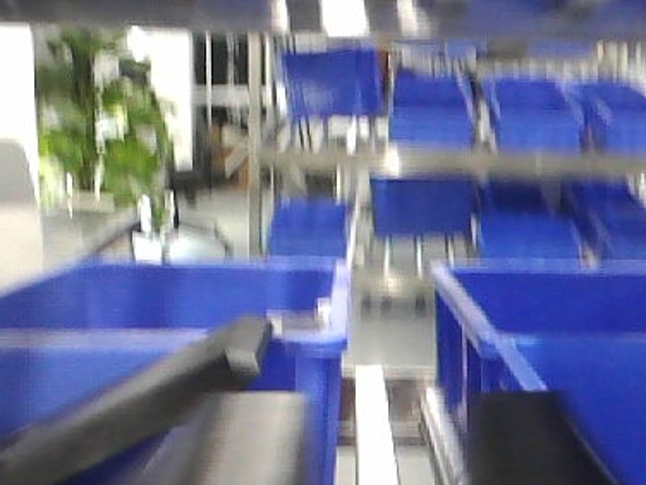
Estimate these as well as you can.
What depth would a depth sensor at the camera report for pixel (284, 403)? No need to be exact. Spell it out.
=> one hundred five millimetres
Pixel (619, 288) and pixel (567, 441): distance? No need to be exact. Spell it out.
=> one thousand thirty-five millimetres
Can you tell how far pixel (567, 441) is from the camera? No need to be exact. Spell it out.
=> one hundred three millimetres
Distance of pixel (487, 301) relative to pixel (318, 33)? No need to be exact. Spell it out.
=> three hundred eighty-eight millimetres
Give me the depth of pixel (318, 33). No need to be exact. Spell it out.
=> nine hundred sixty-five millimetres
Estimate the true distance between pixel (167, 300) and pixel (284, 403). No need to be exact. Spell it out.
=> nine hundred sixty-six millimetres
Give me the depth of pixel (505, 18). No need to be exact. Spell it out.
=> nine hundred seventy-two millimetres
